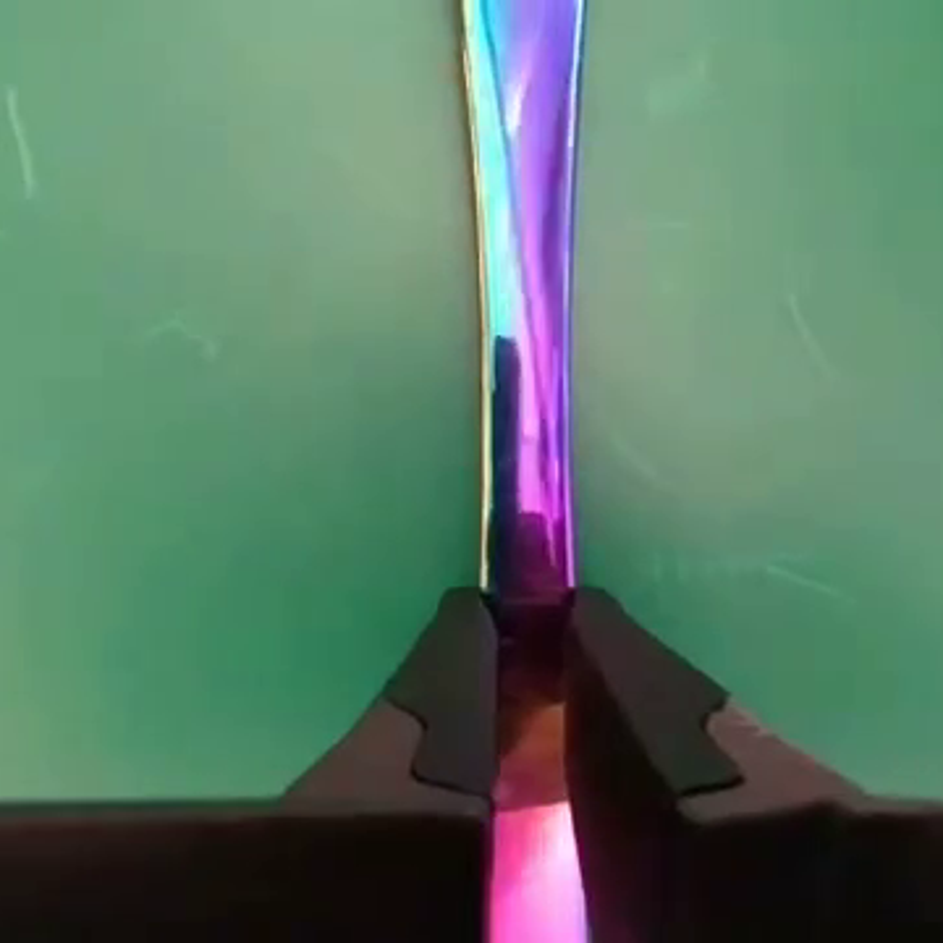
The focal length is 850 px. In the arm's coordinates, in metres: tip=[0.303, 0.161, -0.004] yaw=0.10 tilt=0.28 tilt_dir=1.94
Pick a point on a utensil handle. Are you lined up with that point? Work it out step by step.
Utensil handle: pixel (522, 315)
Spot straight below the gripper: (523, 621)
Error right in the picture: about -0.001 m
Error up in the picture: about 0.038 m
Picture right, in the arm's axes = (cos(yaw), sin(yaw)) = (cos(0.10), sin(0.10)) = (0.995, 0.100)
Picture up, in the arm's axes = (-sin(yaw), cos(yaw)) = (-0.100, 0.995)
Move = error right * picture right + error up * picture up = -0.001 * (0.995, 0.100) + 0.038 * (-0.100, 0.995) = (-0.005, 0.038) m
Goal = tip + move = (0.303, 0.161) + (-0.005, 0.038) = (0.298, 0.199) m
Distance to move = sqrt((-0.005)^2 + 0.038^2) = 0.038 m
Lined up (within 0.02 m)? 0.038 >= 0.02, so no
